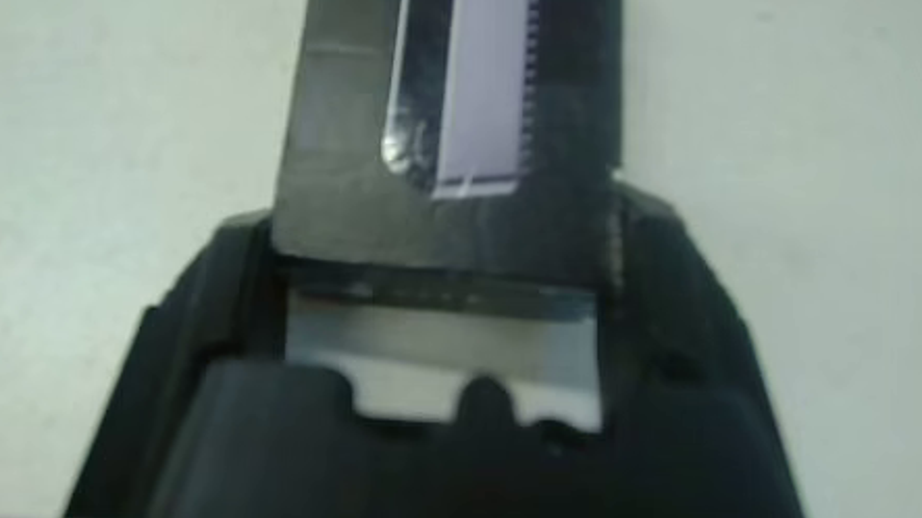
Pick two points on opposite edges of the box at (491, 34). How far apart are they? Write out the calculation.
True size ~ 5.3 cm
Edge pixels: (304, 29), (618, 39)
Size in the image = sqrt((618 - 304)**2 + (39 - 29)**2) = 314 px
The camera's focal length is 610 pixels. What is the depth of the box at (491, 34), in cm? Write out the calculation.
Distance = focal length * true size / size in the image = 610 * 5.3 / 314 = 10.3 cm
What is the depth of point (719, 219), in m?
0.138
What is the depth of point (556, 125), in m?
0.098
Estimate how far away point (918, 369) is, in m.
0.128
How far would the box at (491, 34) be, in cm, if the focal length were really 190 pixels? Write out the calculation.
Distance = focal length * true size / size in the image = 190 * 5.3 / 314 = 3.2 cm
